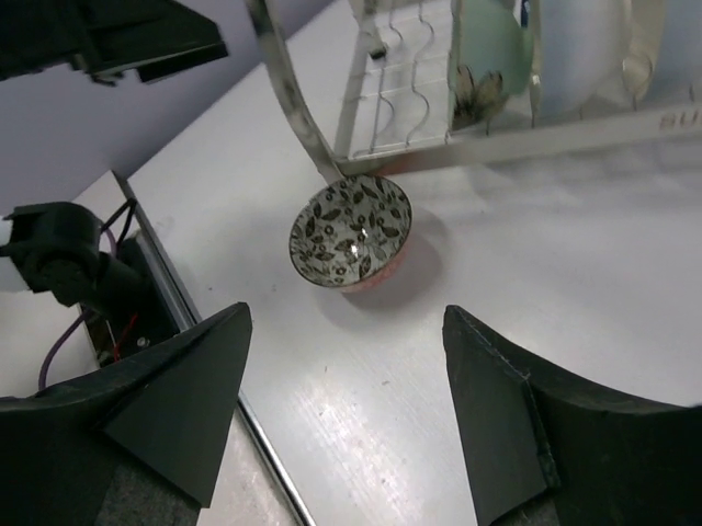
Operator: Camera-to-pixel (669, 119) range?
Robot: roughly 0.312m
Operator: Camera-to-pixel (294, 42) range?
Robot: roughly 0.705m
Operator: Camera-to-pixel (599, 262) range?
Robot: roughly 0.341m
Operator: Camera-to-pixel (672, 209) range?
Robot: roughly 0.340m
